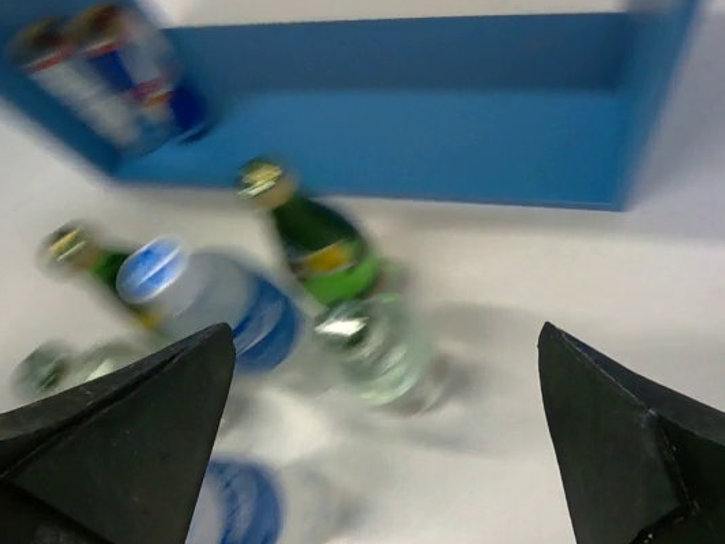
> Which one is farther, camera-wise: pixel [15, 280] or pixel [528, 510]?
pixel [15, 280]
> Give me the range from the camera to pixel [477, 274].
roughly 43.2 centimetres
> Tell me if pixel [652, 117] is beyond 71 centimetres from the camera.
no
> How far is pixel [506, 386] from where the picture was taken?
roughly 39.5 centimetres
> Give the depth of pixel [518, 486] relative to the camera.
roughly 37.0 centimetres
